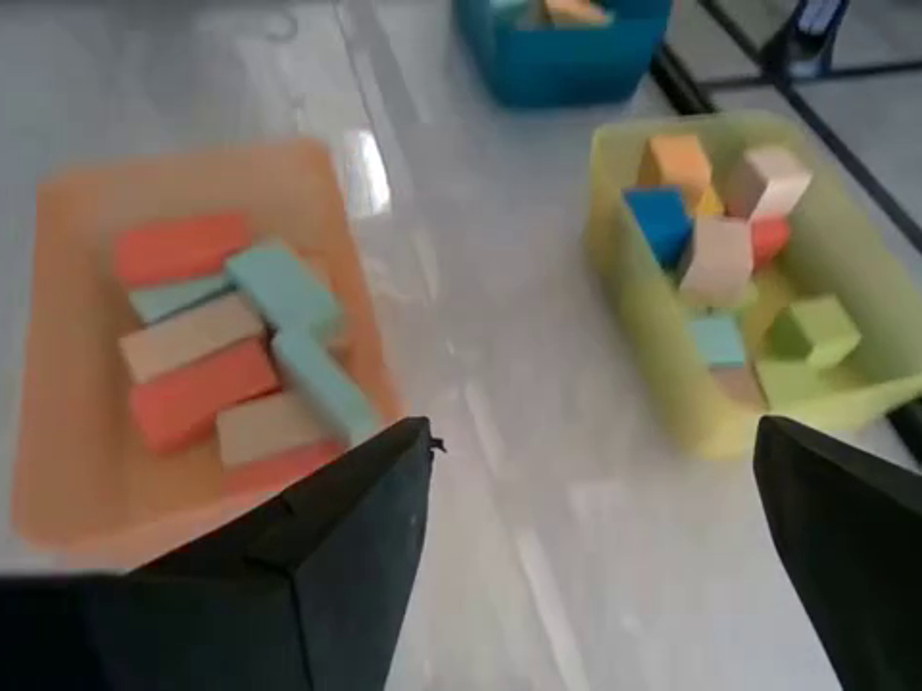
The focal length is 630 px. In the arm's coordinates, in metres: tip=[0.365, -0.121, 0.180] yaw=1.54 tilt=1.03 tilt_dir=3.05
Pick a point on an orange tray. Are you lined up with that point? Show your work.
Orange tray: at (68, 346)
Where the gripper would land if lowered straight down: (504, 665)
Gap right in the picture ≈ -0.186 m
Gap up in the picture ≈ 0.102 m
Picture right, in the arm's axes = (cos(yaw), sin(yaw)) = (cos(1.54), sin(1.54)) = (0.031, 1.000)
Picture up, in the arm's axes = (-sin(yaw), cos(yaw)) = (-1.000, 0.031)
Move = gap right · picture right + gap up · picture up = -0.186 · (0.031, 1.000) + 0.102 · (-1.000, 0.031) = (-0.108, -0.183) m
New position = tip + move = (0.365, -0.121) + (-0.108, -0.183) = (0.257, -0.304) m
Length of the move = √((-0.108)² + (-0.183)²) = 0.212 m
Lined up (within 0.02 m)? 0.212 ≥ 0.02, so no
